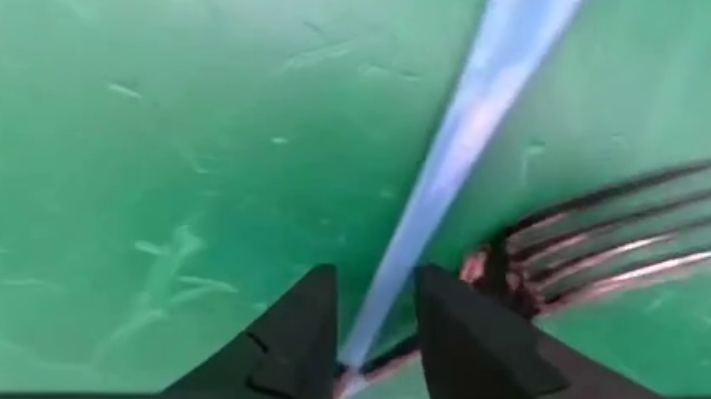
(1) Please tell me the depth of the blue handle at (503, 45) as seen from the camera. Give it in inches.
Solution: Looks like 4.4 inches.
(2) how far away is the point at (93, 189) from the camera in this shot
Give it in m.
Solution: It's roughly 0.116 meters from the lens.
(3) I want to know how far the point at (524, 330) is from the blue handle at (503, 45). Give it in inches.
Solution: Looks like 2.4 inches.
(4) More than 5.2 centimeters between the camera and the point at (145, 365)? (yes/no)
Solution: yes
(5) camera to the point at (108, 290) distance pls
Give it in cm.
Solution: Approximately 12.0 centimeters.
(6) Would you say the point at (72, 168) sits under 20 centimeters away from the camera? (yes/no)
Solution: yes
